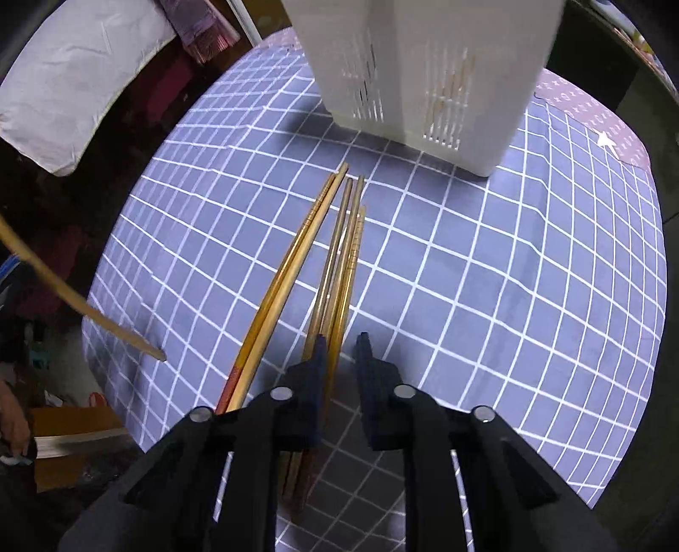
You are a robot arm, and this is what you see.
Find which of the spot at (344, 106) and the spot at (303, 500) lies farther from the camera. spot at (344, 106)
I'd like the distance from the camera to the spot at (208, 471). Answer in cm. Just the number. 5.0
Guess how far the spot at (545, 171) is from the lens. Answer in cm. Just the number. 14.2
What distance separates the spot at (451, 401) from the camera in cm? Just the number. 12.9
